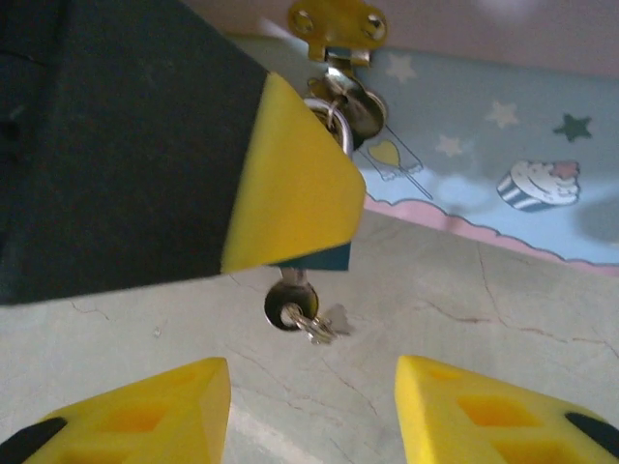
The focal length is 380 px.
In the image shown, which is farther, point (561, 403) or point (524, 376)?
point (524, 376)

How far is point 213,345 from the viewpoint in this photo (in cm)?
19.6

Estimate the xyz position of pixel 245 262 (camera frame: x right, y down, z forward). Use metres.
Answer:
(-0.010, 0.005, 0.066)

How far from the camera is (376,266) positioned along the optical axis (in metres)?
0.176

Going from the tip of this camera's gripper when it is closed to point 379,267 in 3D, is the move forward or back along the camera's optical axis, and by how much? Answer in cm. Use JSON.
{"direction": "forward", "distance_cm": 8.3}

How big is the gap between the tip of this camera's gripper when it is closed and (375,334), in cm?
8.4

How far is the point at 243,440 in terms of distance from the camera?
18.0 cm

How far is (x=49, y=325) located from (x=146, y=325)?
75 mm

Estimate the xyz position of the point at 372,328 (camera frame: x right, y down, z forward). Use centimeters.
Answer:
(3.1, 4.3, 17.1)

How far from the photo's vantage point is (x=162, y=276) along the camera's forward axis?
0.202ft

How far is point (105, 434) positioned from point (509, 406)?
7.0 cm

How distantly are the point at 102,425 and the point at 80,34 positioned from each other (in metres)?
0.063

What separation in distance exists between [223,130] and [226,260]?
0.84 inches

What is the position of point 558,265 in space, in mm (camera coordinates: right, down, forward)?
(102, 13, 152)

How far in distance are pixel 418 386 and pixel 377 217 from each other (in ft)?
0.372

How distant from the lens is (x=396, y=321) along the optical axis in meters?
0.168

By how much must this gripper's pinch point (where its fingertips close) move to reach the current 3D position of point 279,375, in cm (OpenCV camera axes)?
(-1.4, 3.3, 8.8)

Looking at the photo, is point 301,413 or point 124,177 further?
point 301,413

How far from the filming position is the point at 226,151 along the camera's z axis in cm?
6.2

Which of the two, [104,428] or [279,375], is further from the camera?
[279,375]

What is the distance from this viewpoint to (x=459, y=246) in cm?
16.6

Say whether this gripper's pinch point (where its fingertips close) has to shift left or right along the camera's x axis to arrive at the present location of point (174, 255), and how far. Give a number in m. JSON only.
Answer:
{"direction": "left", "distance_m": 0.023}

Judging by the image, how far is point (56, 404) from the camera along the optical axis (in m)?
0.221

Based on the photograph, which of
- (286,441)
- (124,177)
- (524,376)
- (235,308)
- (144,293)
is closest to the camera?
(124,177)

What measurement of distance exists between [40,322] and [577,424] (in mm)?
278

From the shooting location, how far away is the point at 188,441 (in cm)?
6.6

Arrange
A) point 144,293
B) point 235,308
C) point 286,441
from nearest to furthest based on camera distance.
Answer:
point 286,441, point 235,308, point 144,293
